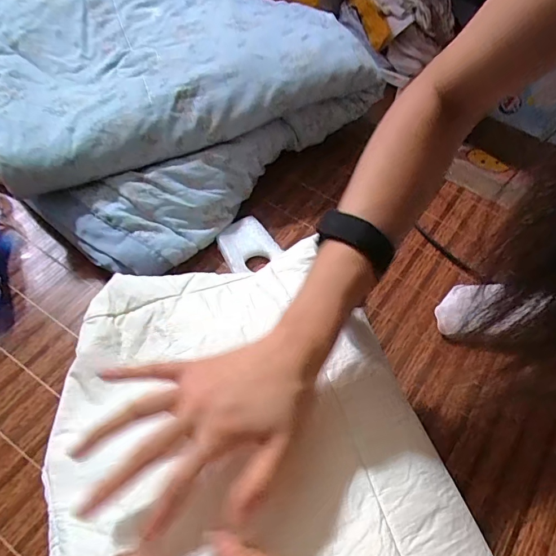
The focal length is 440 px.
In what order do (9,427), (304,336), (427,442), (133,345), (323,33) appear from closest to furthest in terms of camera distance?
(304,336)
(427,442)
(133,345)
(9,427)
(323,33)

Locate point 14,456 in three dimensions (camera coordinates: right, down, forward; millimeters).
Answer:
(-268, 184, 452)

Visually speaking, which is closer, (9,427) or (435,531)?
(435,531)

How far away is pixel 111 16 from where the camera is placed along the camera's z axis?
64.4cm

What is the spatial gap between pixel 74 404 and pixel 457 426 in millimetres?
393

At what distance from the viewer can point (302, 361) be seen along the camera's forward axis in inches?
12.41

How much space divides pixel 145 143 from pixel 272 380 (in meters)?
0.372

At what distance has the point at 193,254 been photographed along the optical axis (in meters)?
0.569

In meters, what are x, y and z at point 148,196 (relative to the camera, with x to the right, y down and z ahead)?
(-0.158, -0.098, 0.555)

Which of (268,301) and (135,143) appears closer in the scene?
(268,301)

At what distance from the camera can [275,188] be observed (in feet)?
2.131

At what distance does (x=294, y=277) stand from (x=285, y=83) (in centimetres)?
26.5

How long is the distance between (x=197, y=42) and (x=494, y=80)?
40.7 cm

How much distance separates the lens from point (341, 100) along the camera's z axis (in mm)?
627

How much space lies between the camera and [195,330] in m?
0.415

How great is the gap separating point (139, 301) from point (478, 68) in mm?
356

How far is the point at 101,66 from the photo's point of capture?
59.6 cm

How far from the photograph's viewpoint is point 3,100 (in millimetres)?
567

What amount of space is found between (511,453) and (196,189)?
484mm

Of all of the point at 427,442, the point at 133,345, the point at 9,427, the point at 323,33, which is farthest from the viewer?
the point at 323,33

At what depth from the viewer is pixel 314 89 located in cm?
58.6

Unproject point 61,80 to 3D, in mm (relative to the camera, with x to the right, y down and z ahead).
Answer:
(-274, -249, 593)

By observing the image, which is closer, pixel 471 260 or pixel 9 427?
pixel 9 427
